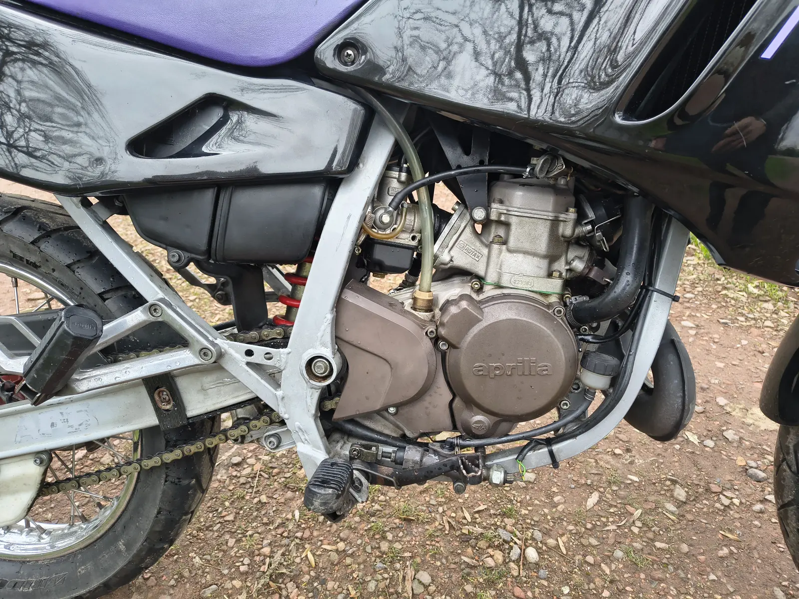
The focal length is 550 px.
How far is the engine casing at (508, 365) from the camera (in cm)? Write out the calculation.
Endpoints: (505, 293), (505, 434)
Physical size ≈ 16.1 cm
Size in the image = 434 − 293 = 141 px
Distance = focal length × physical size / size in the image = 550 × 16.1 / 141 = 62.8 cm
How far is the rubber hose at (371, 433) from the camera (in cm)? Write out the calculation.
Endpoints: (341, 420), (422, 448)
Physical size ≈ 10.8 cm
Size in the image = √((422 − 341)² + (448 − 420)²) = 86 px
Distance = focal length × physical size / size in the image = 550 × 10.8 / 86 = 69.1 cm
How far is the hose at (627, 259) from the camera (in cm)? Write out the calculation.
Endpoints: (643, 197), (576, 326)
Physical size ≈ 16.4 cm
Size in the image = √((643 − 576)² + (326 − 197)²) = 145 px
Distance = focal length × physical size / size in the image = 550 × 16.4 / 145 = 62.2 cm
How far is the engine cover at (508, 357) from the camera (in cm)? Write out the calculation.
Endpoints: (503, 293), (503, 434)
Physical size ≈ 16.1 cm
Size in the image = 434 − 293 = 141 px
Distance = focal length × physical size / size in the image = 550 × 16.1 / 141 = 62.8 cm
